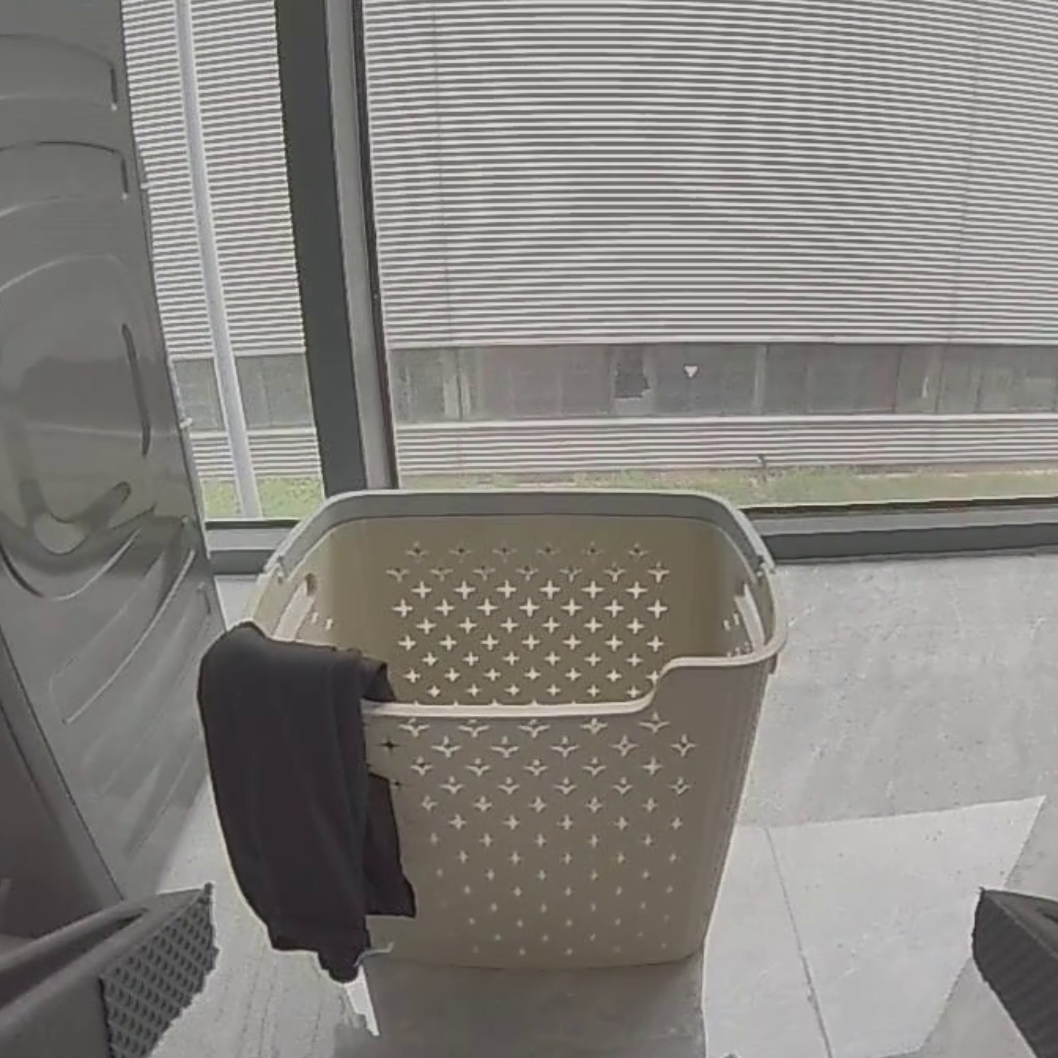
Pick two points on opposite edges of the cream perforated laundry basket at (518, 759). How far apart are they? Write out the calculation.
Real size ≈ 41.1 cm
Edges: (516, 492), (520, 966)
Apparent size = √((520 - 516)² + (966 - 492)²) = 474 px
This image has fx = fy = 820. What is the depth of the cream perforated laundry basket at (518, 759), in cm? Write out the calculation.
Distance = focal length · real size / apparent size = 820 · 41.1 / 474 = 71.1 cm
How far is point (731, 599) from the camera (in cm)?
68.4
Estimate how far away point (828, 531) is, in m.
1.29
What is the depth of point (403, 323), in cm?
118.6
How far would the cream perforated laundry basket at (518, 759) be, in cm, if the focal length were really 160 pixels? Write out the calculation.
Distance = focal length · real size / apparent size = 160 · 41.1 / 474 = 13.9 cm
